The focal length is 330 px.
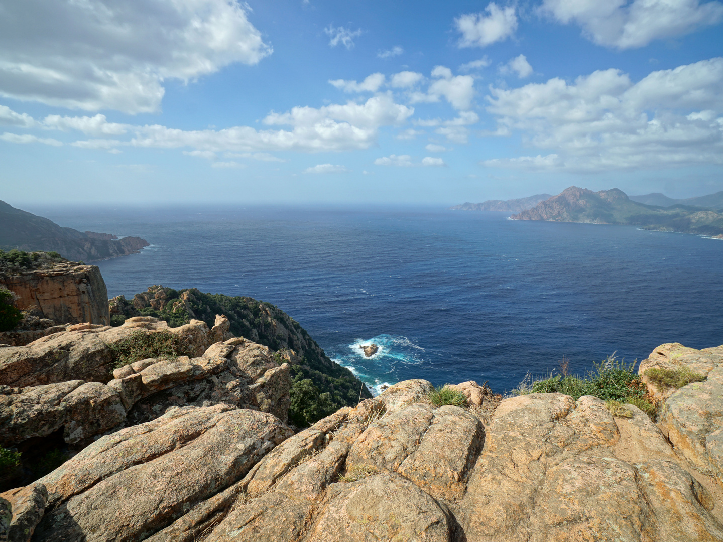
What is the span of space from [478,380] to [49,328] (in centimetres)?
6567

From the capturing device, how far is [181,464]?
9.61 metres

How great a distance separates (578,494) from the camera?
352 inches

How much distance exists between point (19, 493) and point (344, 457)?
878cm

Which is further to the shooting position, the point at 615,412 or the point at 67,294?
the point at 67,294

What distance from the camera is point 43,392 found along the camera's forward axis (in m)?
12.9

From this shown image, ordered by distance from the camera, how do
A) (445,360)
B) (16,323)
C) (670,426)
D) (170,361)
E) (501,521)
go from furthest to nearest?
1. (445,360)
2. (16,323)
3. (170,361)
4. (670,426)
5. (501,521)

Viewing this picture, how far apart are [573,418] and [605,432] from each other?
101 centimetres

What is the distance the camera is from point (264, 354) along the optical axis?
20380 mm

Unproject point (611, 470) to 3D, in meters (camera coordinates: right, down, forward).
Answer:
(7.18, 5.78, 9.49)

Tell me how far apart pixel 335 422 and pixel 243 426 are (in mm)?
3485

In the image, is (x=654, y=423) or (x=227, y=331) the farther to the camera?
(x=227, y=331)

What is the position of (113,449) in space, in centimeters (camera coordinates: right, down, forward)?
(-800, 581, 1030)

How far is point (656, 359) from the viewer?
49.7ft

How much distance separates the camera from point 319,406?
26.0 m

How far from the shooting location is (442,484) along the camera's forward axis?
9645 millimetres

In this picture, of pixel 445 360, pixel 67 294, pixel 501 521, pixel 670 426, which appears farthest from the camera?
pixel 445 360

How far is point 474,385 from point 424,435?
20.5 feet

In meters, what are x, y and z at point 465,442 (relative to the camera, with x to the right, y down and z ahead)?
(3.44, 5.77, 10.92)

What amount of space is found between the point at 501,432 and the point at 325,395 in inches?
1130

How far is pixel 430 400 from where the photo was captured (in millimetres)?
14185

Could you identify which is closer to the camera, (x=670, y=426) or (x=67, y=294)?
(x=670, y=426)

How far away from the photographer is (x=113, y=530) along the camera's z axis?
7.96 metres
